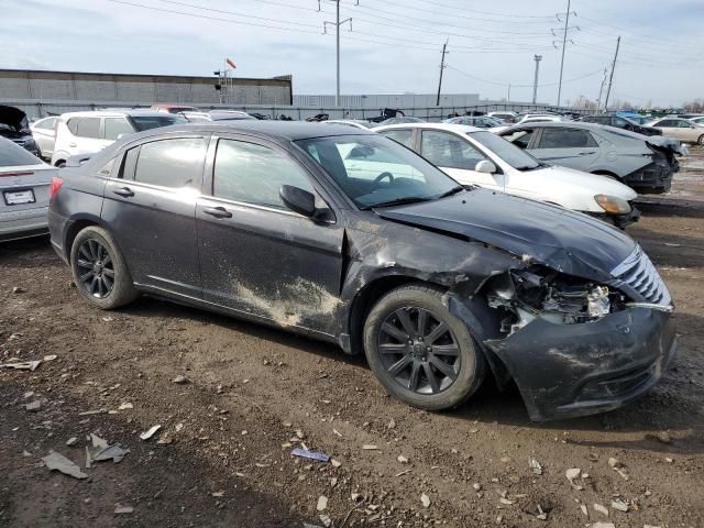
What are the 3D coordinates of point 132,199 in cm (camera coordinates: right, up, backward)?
(-180, 53, -473)

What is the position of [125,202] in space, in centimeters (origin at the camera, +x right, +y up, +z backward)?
(-188, 51, -478)

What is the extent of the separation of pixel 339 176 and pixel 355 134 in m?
0.91

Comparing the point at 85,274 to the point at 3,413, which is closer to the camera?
the point at 3,413

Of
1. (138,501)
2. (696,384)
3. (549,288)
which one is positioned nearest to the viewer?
(138,501)

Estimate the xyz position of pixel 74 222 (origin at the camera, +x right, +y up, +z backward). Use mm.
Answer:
(-2504, 372, -5191)

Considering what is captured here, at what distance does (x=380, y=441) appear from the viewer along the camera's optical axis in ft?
10.7

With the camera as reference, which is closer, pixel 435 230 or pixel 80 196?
pixel 435 230

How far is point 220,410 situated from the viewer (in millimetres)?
3566

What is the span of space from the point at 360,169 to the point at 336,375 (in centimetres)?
154

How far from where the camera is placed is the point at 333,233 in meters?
3.75

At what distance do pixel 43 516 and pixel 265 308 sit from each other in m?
1.87

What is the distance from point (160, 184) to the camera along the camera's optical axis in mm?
4633

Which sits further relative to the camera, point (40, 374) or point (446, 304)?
point (40, 374)

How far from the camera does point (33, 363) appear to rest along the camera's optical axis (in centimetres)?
418

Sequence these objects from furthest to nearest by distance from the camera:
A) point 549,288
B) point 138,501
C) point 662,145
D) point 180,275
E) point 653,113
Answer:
point 653,113 > point 662,145 > point 180,275 > point 549,288 > point 138,501

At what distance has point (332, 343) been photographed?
160 inches

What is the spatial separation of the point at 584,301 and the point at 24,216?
6.60m

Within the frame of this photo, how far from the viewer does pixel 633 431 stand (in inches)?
131

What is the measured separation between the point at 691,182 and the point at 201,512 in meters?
16.4

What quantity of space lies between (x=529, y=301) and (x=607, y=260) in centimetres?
66

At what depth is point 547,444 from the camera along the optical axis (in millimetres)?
3217

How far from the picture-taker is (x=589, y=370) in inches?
119
